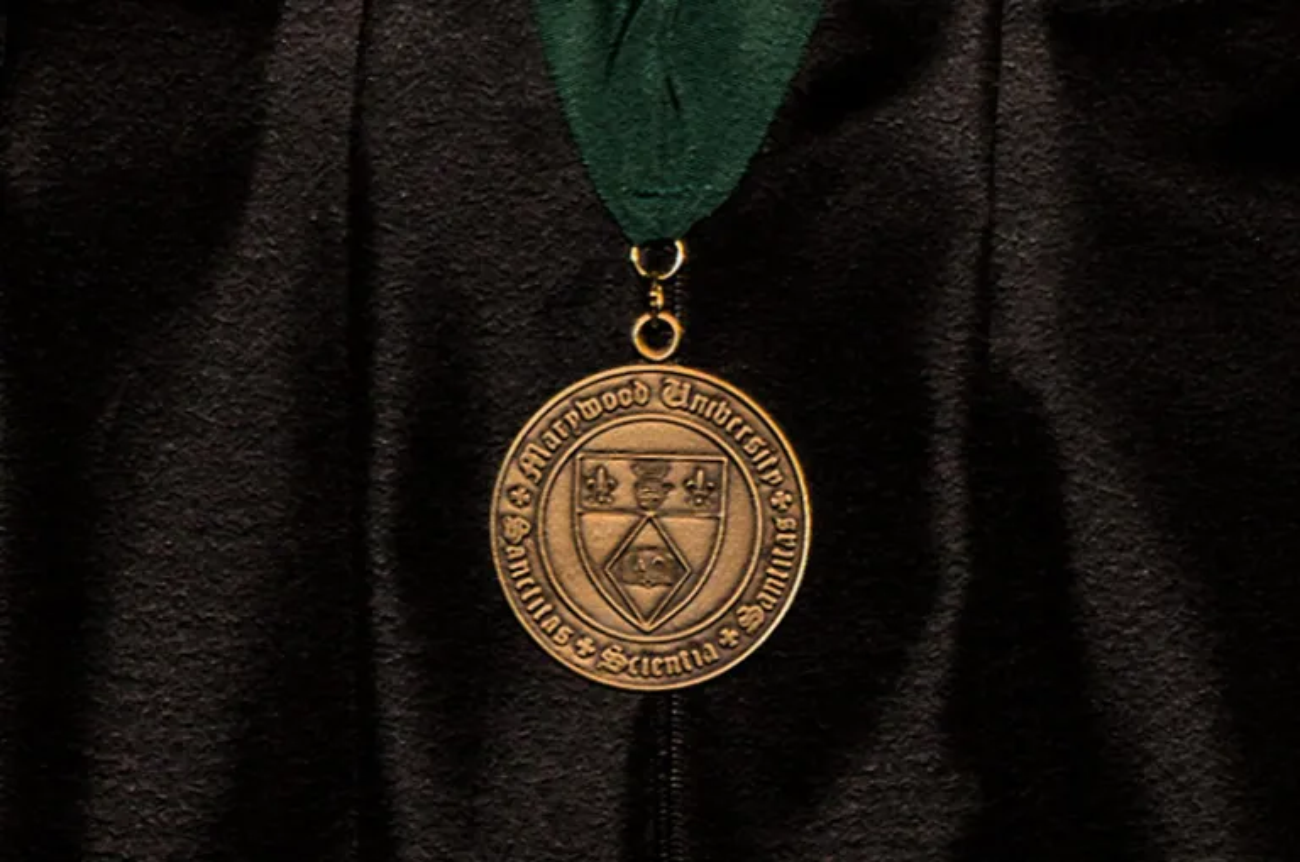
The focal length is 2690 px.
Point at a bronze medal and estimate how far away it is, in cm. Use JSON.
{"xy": [650, 527], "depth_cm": 53.6}
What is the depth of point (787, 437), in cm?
53.7
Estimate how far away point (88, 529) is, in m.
0.54
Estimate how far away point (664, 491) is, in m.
0.54
